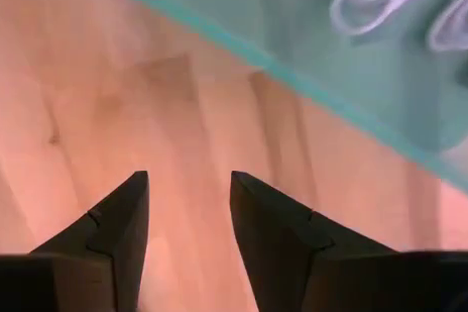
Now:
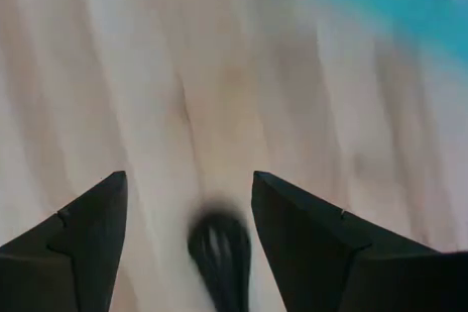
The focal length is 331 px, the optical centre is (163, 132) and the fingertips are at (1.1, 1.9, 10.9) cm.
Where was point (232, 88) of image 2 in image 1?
[105, 116]
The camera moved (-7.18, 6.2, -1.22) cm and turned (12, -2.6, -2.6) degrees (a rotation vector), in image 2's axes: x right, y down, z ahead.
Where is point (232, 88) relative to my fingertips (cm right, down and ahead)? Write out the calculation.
Same point in image 1: (105, 116)
Lens distortion: small
With the camera's turn undone = (105, 116) rotated by (-12, 2.6, 2.6) degrees = (119, 183)
Shift in x = 119 - 232 = -113 px
Pixels from centre = 119 - 163 = -44 px
Depth = (focal length × move right - pixels from centre × move ahead) / shift = (331 × (-7.18) - (-44) × (-1.22)) / (-113) = (-2376.58 - 53.68) / (-113) = -2430.26 / (-113) = 21.5 cm
Right of the camera = (x - centre x) × depth / focal length = (232 - 163) × 21.5 / 331 = 4.5 cm
Down from the camera = (y - centre y) × depth / focal length = (88 - 132) × 21.5 / 331 = -2.9 cm
From the fingertips = (right, down, depth) - fingertips = (4.5, -2.9, 21.5) - (1.1, 1.9, 10.9) = (3.4, -4.8, 10.6) cm
Would closing now pinch that exact spot? no
